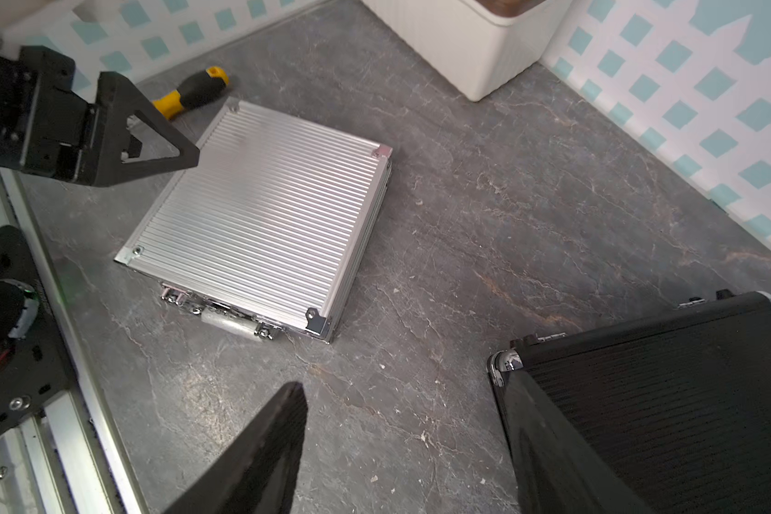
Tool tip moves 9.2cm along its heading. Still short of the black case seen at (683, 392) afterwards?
yes
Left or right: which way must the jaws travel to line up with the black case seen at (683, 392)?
right
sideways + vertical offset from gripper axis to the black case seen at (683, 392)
24.6cm right and 15.1cm down
